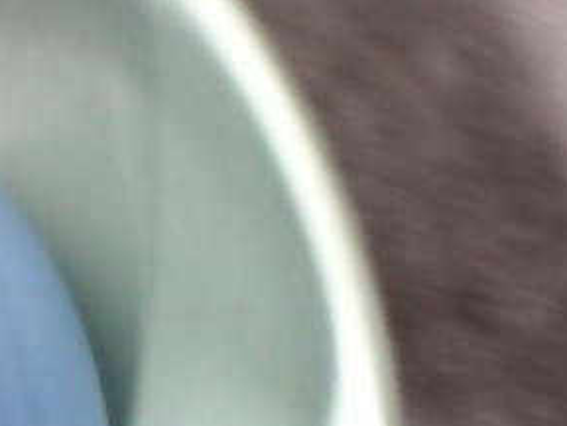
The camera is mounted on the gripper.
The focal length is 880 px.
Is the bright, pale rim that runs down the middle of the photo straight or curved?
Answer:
Curved
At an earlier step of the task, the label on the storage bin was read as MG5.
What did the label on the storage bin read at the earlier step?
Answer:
MG5
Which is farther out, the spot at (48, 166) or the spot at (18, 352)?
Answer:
the spot at (48, 166)
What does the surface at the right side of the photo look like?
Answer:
A dark brown, blurred, mottled surface
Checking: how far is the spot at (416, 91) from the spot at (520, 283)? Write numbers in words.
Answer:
thirty-five millimetres
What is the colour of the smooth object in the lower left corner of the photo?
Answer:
Blue
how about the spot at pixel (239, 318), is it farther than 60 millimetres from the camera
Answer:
yes
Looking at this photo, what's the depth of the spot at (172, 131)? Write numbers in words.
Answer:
one hundred thirty-five millimetres
